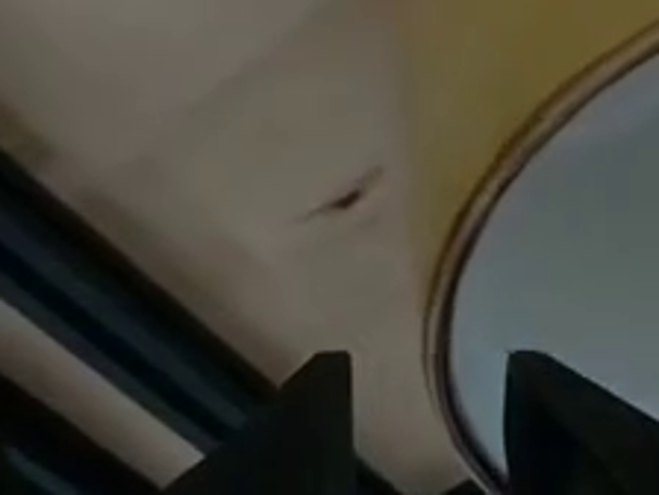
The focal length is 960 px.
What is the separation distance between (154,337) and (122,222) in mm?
32

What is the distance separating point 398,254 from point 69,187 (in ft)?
0.29

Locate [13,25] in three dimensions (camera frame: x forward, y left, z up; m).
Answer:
(0.220, 0.073, 0.051)

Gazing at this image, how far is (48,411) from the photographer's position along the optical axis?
0.940ft

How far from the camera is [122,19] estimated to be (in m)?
0.22

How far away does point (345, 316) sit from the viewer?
0.28 meters

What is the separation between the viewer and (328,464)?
0.08 m

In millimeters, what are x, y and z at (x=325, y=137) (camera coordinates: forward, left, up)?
(240, 1, 28)

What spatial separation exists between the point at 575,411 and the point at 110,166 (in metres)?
0.18

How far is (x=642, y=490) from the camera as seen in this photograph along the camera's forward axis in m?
0.07

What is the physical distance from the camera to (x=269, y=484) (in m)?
0.07

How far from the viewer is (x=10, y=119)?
0.769ft

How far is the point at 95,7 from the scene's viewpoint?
21.8 cm

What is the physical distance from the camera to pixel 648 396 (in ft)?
0.45

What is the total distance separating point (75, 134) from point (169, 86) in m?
0.03

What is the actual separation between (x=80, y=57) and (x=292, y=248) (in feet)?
0.25

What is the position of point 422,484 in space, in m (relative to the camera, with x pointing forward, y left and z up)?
(0.321, -0.031, -0.080)
